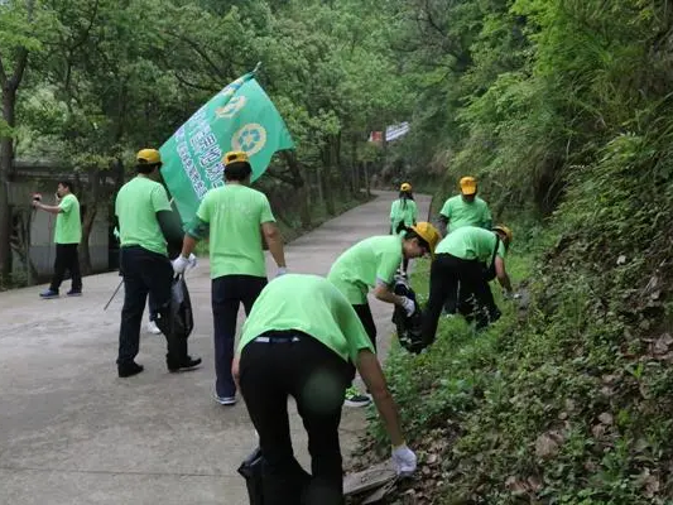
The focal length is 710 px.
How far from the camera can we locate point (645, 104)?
5492 millimetres

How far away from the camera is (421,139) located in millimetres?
29695

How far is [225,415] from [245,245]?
1.25m

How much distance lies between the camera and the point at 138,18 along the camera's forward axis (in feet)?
53.3

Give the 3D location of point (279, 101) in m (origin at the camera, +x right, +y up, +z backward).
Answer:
(-1.46, 3.87, -18.16)

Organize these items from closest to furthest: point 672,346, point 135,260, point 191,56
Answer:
1. point 672,346
2. point 135,260
3. point 191,56

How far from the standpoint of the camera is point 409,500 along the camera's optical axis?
11.9 feet

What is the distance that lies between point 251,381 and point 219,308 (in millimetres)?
2260

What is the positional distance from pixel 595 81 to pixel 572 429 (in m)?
4.88

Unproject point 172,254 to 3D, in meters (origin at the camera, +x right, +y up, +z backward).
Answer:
(-1.52, -0.02, -6.55)

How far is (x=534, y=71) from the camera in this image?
9.44 metres

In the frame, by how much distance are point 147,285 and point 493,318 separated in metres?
3.12

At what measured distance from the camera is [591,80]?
7.75 meters

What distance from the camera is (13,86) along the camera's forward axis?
15.5 m

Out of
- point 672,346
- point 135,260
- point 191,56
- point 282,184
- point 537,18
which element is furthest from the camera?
point 282,184

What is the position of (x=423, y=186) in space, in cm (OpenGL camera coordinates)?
(549, 417, -4444)

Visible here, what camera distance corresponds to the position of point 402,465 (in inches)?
146

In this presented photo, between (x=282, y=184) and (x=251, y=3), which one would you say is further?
(x=282, y=184)

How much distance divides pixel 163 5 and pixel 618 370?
16.1 m

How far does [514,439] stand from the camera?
11.8ft

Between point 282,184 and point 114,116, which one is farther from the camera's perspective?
point 282,184

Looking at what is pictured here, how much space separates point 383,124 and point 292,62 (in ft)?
62.7

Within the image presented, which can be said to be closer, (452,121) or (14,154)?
(14,154)
